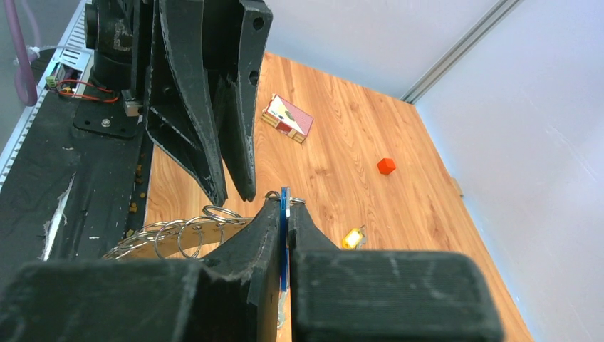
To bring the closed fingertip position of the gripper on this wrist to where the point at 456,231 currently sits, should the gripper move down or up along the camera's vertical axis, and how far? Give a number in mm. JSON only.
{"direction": "down", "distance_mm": 119}

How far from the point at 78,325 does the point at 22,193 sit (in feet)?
1.255

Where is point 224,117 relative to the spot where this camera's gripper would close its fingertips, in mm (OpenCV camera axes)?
(-44, -53, 57)

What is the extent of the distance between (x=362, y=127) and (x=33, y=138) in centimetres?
59.0

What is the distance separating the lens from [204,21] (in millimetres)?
173

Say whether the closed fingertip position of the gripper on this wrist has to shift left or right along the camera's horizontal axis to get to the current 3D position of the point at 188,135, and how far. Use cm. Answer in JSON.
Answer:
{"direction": "left", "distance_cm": 6.4}

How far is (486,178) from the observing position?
2.384 ft

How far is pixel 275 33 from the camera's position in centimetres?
73.9

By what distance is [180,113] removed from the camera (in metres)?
0.199

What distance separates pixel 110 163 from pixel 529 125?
0.798m

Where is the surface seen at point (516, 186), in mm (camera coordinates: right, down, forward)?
(478, 38, 665)

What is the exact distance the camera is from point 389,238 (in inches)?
21.53

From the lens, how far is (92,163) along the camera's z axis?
0.363 meters

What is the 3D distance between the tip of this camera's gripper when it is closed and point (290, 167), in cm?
37.7

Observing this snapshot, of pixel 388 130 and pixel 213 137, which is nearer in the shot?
pixel 213 137

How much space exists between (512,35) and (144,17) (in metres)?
0.853

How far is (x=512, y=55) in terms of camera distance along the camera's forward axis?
720 mm

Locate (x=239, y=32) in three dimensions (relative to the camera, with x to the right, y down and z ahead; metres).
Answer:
(-0.035, -0.080, 0.178)

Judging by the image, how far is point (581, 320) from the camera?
0.540m

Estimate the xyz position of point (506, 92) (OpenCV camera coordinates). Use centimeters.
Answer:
(49.3, -18.2, 71.9)

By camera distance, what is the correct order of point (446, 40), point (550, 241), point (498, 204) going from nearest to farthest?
point (550, 241) < point (498, 204) < point (446, 40)

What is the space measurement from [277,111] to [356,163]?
0.194 metres

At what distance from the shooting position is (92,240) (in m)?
0.321

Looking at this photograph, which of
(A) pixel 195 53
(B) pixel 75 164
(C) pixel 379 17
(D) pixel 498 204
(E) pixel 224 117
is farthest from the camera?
(C) pixel 379 17

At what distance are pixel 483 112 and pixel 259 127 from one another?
22.73 inches

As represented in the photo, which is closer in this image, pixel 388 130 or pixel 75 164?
pixel 75 164

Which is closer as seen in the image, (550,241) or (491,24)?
(550,241)
